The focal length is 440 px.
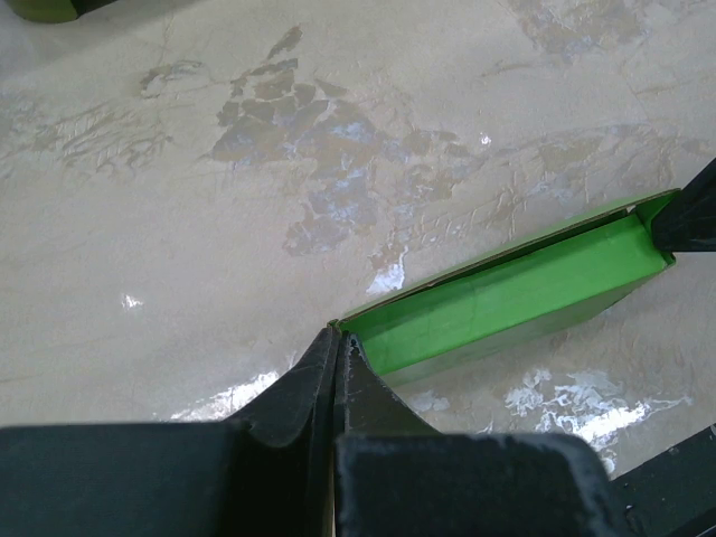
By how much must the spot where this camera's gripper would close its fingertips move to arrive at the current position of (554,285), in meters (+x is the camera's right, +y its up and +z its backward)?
(0.078, 0.019, -0.011)

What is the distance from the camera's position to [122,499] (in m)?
0.030

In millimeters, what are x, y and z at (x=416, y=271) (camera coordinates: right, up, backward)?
(29, 1, -247)

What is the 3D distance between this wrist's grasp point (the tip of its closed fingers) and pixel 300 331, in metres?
0.098

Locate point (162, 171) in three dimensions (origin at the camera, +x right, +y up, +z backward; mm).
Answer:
(-130, 65, -279)

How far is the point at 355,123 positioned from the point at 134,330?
183 mm

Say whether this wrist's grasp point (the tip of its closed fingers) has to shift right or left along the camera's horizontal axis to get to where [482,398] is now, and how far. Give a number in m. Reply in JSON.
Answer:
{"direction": "right", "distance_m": 0.069}

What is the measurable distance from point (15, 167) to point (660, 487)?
422mm

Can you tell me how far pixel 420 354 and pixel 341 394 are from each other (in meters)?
0.067

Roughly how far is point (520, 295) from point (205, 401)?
0.172m

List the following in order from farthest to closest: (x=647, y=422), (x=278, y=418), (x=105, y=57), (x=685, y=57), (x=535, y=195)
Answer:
(x=105, y=57) > (x=685, y=57) > (x=535, y=195) > (x=647, y=422) > (x=278, y=418)

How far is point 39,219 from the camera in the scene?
10.83 inches

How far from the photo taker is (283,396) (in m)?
0.091

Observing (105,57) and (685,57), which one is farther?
(105,57)

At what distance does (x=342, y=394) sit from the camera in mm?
92

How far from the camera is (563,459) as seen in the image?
0.106 feet

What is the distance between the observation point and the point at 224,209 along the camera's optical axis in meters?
0.268

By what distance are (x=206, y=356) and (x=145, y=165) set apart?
0.135m

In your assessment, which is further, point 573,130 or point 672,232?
point 573,130

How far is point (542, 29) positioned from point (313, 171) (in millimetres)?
185

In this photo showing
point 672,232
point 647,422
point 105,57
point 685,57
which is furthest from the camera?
point 105,57

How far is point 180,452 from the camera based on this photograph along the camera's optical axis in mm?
32

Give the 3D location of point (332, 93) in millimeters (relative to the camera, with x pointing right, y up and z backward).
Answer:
(-22, 119, -289)

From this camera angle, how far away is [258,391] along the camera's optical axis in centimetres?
23.3

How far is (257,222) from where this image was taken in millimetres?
264

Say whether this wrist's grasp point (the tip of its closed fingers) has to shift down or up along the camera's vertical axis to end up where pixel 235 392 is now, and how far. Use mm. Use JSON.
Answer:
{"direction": "down", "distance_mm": 40}
